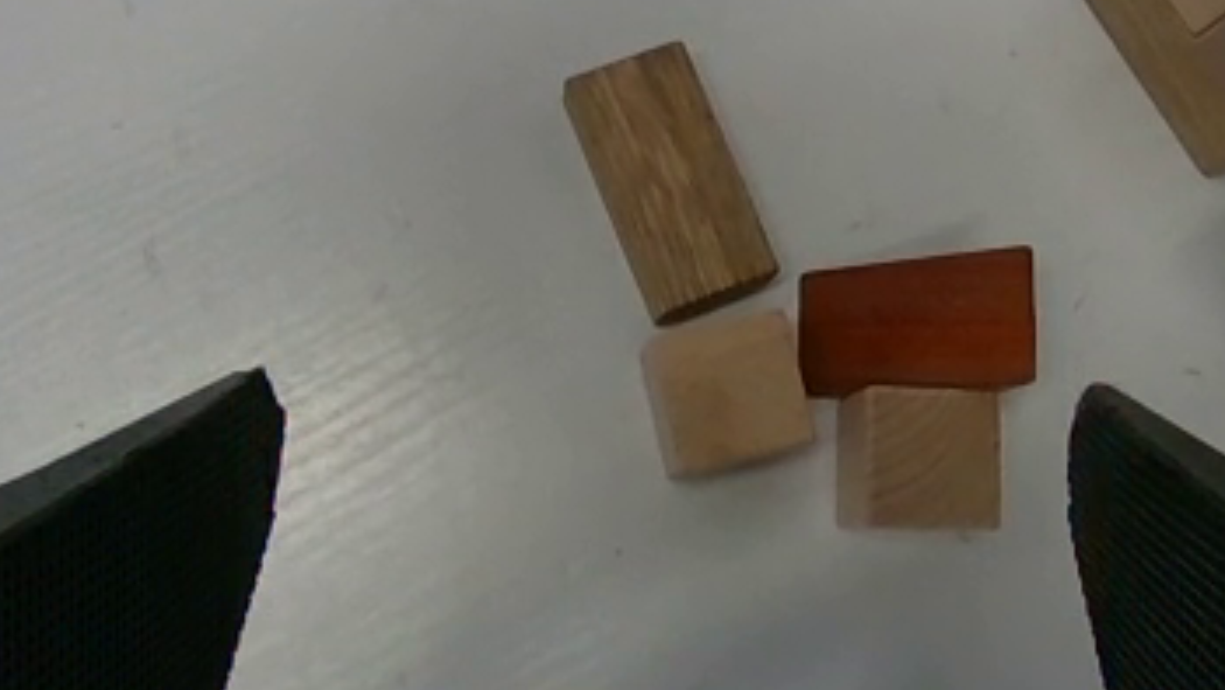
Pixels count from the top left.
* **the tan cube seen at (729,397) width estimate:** 3.2 cm
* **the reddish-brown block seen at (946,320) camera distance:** 29.9 cm
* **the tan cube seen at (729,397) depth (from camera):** 28.9 cm
